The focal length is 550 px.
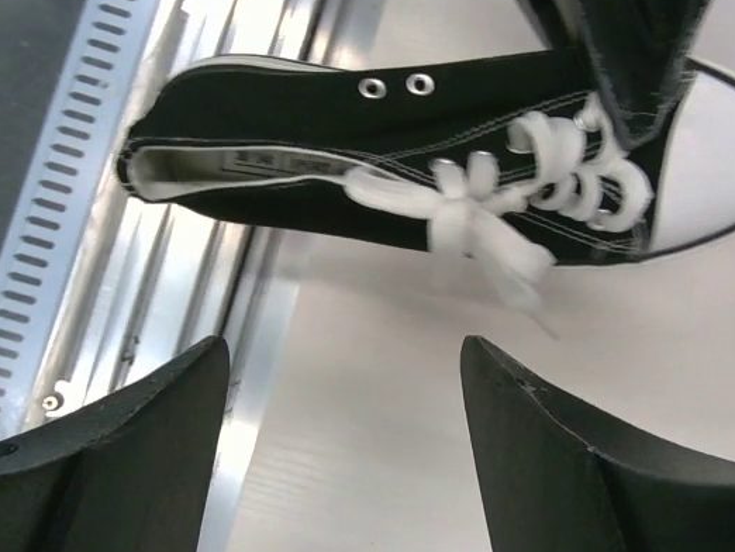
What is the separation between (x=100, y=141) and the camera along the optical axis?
12.45 inches

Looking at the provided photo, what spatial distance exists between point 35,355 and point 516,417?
0.296 m

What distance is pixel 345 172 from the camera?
18.9 cm

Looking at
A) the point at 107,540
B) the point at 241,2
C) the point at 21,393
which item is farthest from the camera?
the point at 241,2

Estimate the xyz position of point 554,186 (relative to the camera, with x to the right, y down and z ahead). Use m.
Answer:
(0.068, -0.032, 0.201)

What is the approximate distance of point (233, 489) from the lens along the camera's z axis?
1.048ft

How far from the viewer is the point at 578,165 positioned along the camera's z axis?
7.90 inches

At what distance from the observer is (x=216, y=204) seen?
0.646ft

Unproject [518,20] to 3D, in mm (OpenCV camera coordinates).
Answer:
(98, -165, 356)

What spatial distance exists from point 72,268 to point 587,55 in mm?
282

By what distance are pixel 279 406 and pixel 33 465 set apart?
0.867 ft

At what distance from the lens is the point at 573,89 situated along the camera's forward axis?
0.200m

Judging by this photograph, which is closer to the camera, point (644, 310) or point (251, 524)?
point (251, 524)

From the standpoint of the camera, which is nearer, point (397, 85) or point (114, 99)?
point (397, 85)

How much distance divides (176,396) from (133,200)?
0.247 metres

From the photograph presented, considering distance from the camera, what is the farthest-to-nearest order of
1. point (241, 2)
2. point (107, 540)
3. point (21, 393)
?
point (241, 2) → point (21, 393) → point (107, 540)

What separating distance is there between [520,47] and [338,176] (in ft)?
0.747

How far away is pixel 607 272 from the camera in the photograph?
0.354m

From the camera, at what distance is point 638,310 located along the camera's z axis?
355mm

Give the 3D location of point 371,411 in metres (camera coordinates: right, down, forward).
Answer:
(0.002, 0.081, 0.331)

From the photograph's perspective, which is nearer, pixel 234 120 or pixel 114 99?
pixel 234 120

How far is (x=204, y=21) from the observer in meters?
0.328

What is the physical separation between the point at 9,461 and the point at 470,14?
359 millimetres
